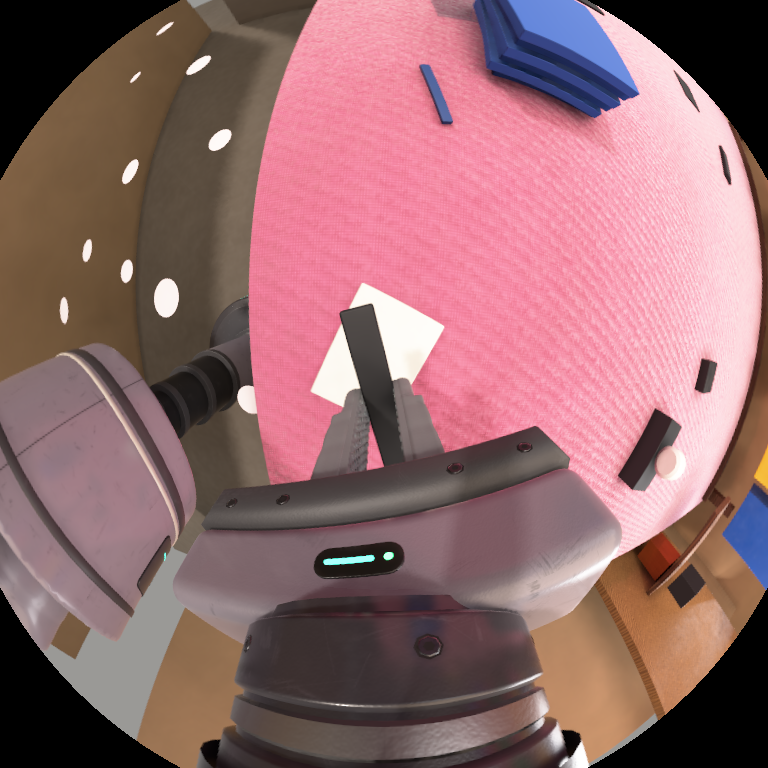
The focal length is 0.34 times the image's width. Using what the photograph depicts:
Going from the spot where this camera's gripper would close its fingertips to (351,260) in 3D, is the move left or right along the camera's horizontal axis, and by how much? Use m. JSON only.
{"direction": "left", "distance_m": 0.035}

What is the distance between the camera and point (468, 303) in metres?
0.294

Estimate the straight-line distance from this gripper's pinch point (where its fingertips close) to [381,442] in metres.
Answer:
0.032

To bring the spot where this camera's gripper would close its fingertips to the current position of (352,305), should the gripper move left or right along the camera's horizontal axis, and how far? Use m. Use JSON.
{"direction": "left", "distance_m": 0.034}

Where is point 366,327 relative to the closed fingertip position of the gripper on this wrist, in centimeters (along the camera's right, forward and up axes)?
(-0.9, -2.7, 4.5)

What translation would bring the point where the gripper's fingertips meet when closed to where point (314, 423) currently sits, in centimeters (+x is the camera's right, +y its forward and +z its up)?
(-9.2, 15.9, -4.3)

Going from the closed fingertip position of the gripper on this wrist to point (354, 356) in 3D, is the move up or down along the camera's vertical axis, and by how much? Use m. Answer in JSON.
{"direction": "up", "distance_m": 0.028}

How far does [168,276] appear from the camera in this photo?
928 mm

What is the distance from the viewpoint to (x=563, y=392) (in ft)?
1.103

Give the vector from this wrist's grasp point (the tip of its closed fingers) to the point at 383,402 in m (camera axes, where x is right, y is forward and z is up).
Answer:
(0.002, -0.010, -0.002)

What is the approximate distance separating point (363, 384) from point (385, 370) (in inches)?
0.68

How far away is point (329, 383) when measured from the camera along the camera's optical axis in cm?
32.1

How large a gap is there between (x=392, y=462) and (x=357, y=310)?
0.371ft

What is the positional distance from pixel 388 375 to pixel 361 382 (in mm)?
18

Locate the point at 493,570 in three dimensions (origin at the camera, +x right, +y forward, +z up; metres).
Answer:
(0.019, 0.035, -0.033)

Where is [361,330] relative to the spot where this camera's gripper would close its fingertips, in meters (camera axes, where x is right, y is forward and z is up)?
(-0.012, -0.026, 0.044)

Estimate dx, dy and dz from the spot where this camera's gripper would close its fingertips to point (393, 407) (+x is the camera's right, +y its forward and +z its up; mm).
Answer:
(9, -8, -5)

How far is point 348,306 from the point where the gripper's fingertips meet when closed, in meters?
0.154

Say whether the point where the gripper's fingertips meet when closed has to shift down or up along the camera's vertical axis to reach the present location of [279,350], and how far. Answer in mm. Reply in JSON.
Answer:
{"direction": "up", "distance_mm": 53}

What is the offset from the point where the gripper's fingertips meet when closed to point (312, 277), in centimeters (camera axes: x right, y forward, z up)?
(-8.2, 9.6, 13.5)
